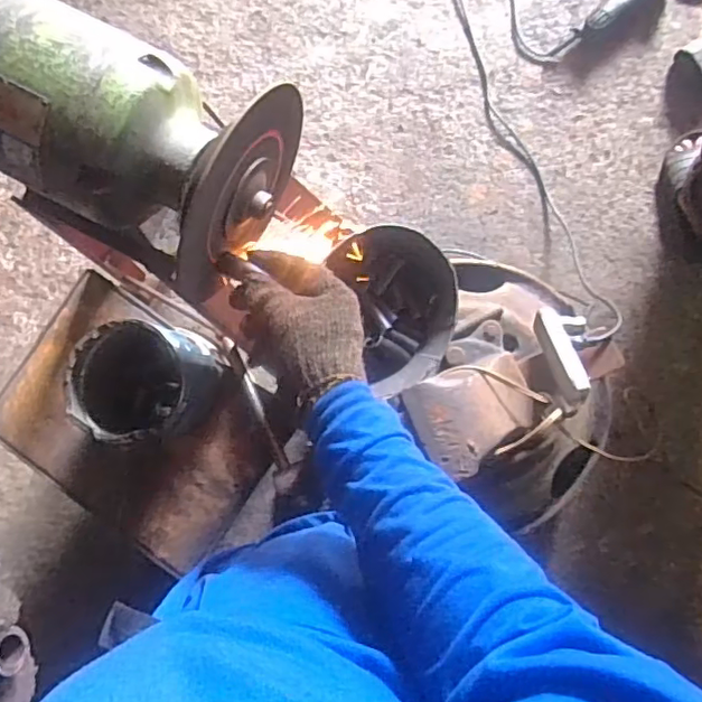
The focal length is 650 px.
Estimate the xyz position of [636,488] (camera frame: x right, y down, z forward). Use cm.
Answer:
(60.4, 29.1, 140.6)

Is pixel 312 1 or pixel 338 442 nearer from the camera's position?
pixel 338 442

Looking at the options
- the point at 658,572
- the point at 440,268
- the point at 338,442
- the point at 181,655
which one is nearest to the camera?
the point at 181,655

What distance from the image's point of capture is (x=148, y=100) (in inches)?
19.79

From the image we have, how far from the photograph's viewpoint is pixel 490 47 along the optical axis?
1.458 metres

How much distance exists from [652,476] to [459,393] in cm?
80.7

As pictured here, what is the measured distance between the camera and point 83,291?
1.094 meters

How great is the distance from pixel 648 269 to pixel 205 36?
1141mm

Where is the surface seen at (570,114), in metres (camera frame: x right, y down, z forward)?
(0.490, -0.529, 1.444)

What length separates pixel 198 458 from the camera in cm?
107.5

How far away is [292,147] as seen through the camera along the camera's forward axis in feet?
2.030

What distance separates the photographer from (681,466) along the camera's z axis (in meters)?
1.391

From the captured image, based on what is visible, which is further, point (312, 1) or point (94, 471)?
point (312, 1)

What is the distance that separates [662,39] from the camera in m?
1.453

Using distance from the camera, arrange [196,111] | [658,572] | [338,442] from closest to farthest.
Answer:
[338,442] < [196,111] < [658,572]

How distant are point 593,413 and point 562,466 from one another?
11.2 centimetres

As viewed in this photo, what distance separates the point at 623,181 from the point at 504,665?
51.28 inches

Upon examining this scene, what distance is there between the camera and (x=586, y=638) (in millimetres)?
370

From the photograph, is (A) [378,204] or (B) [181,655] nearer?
(B) [181,655]

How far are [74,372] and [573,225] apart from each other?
1058 millimetres

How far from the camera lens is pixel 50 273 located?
1452 mm

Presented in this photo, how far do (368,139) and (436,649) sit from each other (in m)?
1.242

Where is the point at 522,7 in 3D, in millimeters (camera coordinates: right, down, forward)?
(393, -790, 1470)
